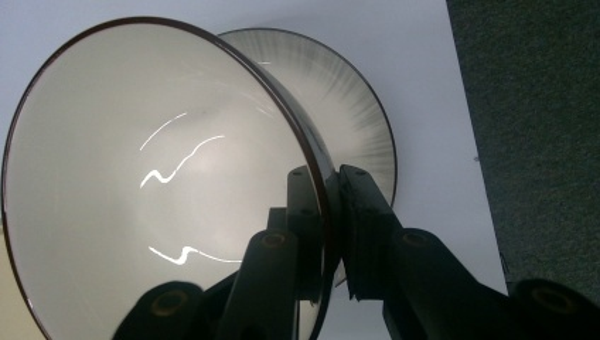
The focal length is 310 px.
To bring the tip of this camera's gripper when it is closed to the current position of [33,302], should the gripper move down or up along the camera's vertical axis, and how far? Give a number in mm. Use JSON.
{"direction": "down", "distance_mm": 42}

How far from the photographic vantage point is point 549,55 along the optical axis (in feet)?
2.691

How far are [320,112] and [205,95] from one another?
99mm

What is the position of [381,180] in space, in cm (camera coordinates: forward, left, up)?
(19.3, -5.2, -0.6)

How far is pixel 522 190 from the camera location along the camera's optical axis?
855mm

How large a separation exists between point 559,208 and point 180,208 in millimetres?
1048

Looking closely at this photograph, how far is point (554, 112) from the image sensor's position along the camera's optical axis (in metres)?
0.827

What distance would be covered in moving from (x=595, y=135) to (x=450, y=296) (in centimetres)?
108.3

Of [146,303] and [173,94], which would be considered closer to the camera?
[146,303]

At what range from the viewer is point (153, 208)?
5.94 inches

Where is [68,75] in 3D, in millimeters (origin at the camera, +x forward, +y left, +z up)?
(106, 80, 33)

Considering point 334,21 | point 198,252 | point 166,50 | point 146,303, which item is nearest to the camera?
point 146,303

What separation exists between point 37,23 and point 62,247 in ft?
0.733

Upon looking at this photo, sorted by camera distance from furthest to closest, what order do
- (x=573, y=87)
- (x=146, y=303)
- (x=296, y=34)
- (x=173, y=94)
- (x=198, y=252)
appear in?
(x=573, y=87) → (x=296, y=34) → (x=198, y=252) → (x=173, y=94) → (x=146, y=303)

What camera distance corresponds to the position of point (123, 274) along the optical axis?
140 millimetres

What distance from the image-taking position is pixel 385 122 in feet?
0.592

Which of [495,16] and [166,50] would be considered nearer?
[166,50]

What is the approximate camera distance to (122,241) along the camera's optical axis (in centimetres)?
14.4

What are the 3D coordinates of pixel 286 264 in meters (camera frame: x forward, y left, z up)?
(0.061, 0.002, -0.019)

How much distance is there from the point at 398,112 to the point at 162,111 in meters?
0.151

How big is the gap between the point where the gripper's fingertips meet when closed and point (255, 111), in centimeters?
4.2

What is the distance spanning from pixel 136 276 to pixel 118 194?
0.130 ft

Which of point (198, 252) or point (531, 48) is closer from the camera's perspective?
point (198, 252)

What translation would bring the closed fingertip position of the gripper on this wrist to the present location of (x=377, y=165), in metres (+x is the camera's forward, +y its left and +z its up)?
(0.082, -0.040, 0.012)

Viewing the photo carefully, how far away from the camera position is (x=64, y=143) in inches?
4.88

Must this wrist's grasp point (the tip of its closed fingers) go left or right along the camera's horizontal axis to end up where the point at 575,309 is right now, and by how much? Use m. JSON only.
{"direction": "right", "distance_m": 0.037}

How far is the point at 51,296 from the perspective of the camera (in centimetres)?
12.1
